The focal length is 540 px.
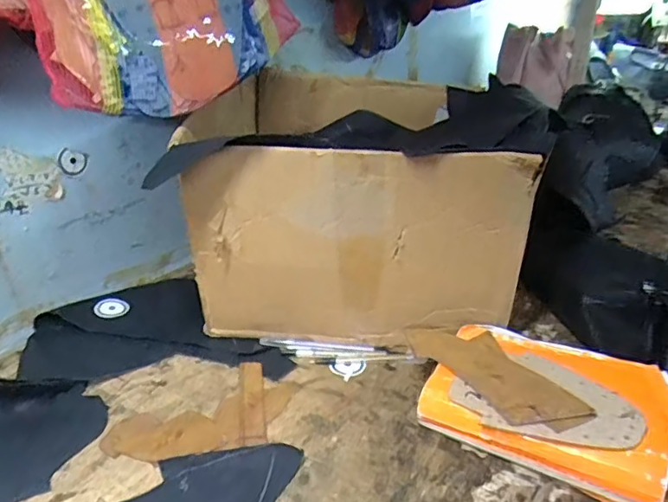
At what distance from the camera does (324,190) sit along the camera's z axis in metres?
0.513

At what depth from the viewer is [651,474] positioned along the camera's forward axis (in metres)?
0.408

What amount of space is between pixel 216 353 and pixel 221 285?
0.083 m

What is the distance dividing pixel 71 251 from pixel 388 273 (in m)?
0.406

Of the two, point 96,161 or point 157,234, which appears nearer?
point 96,161

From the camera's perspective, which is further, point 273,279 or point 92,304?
point 92,304

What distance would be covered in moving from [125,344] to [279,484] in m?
0.277

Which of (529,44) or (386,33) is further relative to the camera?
(529,44)

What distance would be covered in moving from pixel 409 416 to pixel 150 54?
0.419 meters

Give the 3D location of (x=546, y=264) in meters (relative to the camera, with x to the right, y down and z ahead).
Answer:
(0.267, 0.017, 0.681)

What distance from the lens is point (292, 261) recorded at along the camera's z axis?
1.849 ft

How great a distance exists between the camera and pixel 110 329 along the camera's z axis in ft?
2.141

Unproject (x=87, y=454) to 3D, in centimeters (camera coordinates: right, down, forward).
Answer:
(-22.1, 18.3, 48.7)

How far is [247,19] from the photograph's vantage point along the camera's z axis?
1.962 ft

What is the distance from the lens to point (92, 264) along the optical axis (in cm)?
70.9

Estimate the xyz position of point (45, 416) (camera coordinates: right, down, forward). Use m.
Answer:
(-0.270, 0.155, 0.507)

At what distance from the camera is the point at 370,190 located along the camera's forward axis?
0.510 m

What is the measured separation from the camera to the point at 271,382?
570 mm

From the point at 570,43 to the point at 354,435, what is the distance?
43.14 inches

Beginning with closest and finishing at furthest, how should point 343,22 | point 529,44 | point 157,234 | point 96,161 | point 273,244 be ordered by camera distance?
point 273,244, point 96,161, point 157,234, point 343,22, point 529,44

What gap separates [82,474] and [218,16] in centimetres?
45.6

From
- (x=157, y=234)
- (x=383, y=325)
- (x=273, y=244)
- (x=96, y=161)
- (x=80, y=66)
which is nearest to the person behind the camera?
(x=80, y=66)

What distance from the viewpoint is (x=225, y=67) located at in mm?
575
